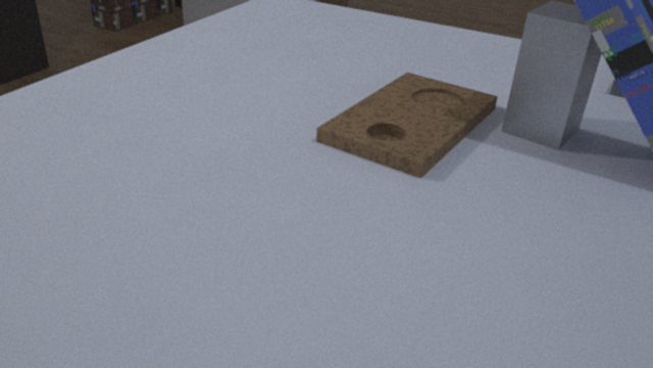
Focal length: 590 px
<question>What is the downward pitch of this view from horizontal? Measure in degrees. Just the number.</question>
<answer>32</answer>
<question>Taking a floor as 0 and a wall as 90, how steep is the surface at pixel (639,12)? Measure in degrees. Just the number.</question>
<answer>49</answer>
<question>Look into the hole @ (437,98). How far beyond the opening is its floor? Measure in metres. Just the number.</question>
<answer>0.003</answer>
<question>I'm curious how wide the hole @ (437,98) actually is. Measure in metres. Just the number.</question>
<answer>0.037</answer>
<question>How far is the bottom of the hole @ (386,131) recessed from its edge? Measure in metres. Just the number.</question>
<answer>0.008</answer>
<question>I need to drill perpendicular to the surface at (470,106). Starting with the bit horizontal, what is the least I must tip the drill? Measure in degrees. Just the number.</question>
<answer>90</answer>
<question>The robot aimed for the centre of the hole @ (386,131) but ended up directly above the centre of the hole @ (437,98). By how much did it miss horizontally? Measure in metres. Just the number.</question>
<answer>0.070</answer>
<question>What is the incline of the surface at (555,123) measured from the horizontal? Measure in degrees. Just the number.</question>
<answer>90</answer>
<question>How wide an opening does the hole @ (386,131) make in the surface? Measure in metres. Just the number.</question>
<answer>0.025</answer>
